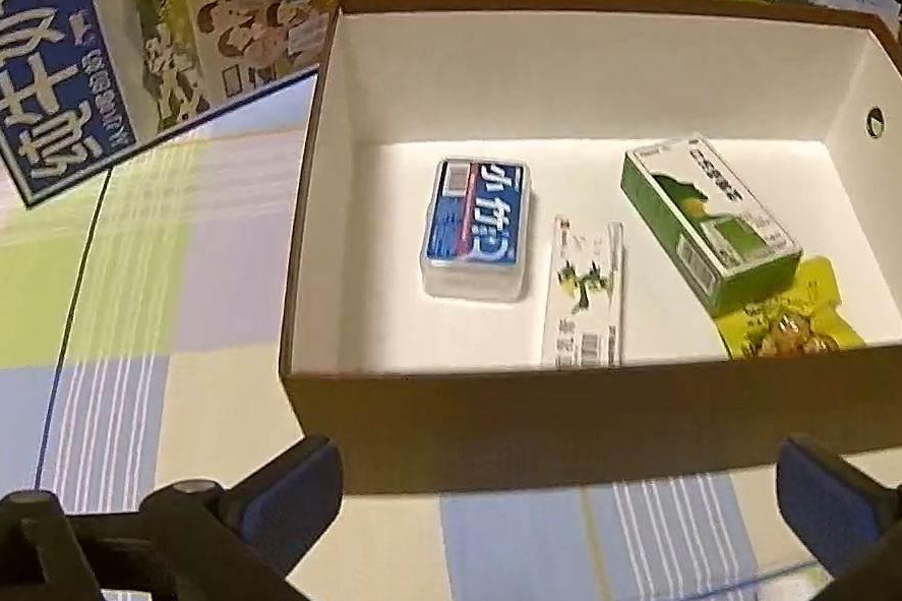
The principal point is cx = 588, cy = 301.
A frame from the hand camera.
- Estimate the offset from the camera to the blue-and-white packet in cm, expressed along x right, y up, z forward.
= -4.6, 1.9, 41.5
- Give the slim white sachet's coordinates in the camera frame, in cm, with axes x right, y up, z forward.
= 1.4, -1.8, 40.1
